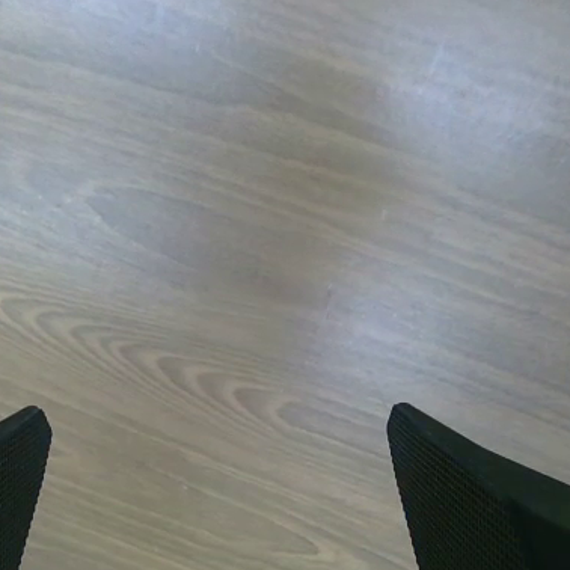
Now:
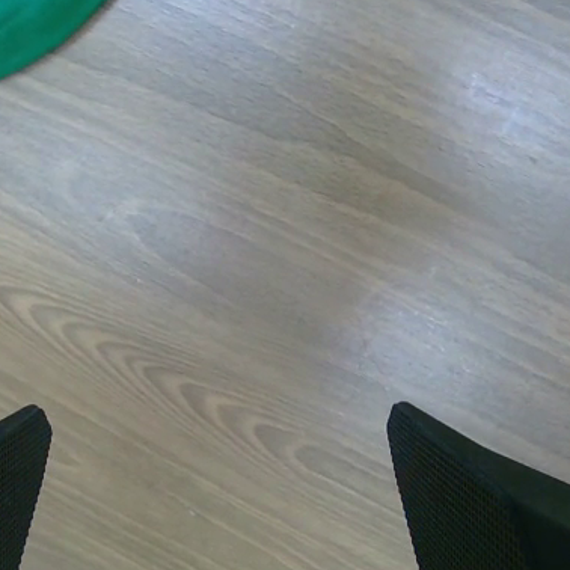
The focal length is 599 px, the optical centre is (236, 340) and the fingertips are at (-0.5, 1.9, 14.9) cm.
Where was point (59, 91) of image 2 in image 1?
[4, 83]
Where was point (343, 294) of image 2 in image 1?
[301, 247]
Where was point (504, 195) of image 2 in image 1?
[440, 131]
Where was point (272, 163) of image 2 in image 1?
[217, 128]
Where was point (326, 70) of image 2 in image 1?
[258, 31]
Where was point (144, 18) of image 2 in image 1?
[77, 2]
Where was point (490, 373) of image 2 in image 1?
[452, 306]
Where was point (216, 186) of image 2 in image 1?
[168, 157]
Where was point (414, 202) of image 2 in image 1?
[357, 148]
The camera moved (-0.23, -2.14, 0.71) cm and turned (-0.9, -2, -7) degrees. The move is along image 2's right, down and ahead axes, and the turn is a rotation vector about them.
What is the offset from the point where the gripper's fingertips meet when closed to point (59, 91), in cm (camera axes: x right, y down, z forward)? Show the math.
Same point in image 1: (4, 83)
Lens distortion: small
Corrected for the turn = (4, 83) rotated by (0.9, 2, 7) degrees = (59, 50)
Parallax in y = 50 - 91 = -41 px
Pixels from centre = 50 - 340 = -290 px
Depth = (focal length * move down - pixels from centre * move ahead) / parallax = (599 * (-2.14) - (-290) * 0.71) / (-41) = (-1281.86 - (-205.9)) / (-41) = -1075.96 / (-41) = 26.2 cm
Right of the camera ~ -7.8 cm
Down from the camera ~ -11.0 cm
From the fingertips = (right, down, depth) - fingertips = (-7.8, -11.0, 26.2) - (-0.5, 1.9, 14.9) = (-7.3, -12.9, 11.3) cm
If I closed now, would that point be between the fingertips? no
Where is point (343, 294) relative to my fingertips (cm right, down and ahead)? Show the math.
Same point in image 1: (301, 247)
Lens distortion: small
Corrected for the turn = (301, 247) rotated by (0.9, 2, 7) degrees = (334, 247)
Parallax in y = 247 - 294 = -47 px
Pixels from centre = 247 - 340 = -93 px
Depth = (focal length * move down - pixels from centre * move ahead) / parallax = (599 * (-2.14) - (-93) * 0.71) / (-47) = (-1281.86 - (-66.03)) / (-47) = -1215.83 / (-47) = 25.9 cm
Right of the camera = (x - centre x) * depth / focal length = (343 - 236) * 25.9 / 599 = 4.6 cm
Down from the camera = (y - centre y) * depth / focal length = (294 - 340) * 25.9 / 599 = -2.0 cm
From the fingertips = (right, down, depth) - fingertips = (4.6, -2.0, 25.9) - (-0.5, 1.9, 14.9) = (5.1, -3.9, 11.0) cm
If I closed now, would that point be between the fingertips? no
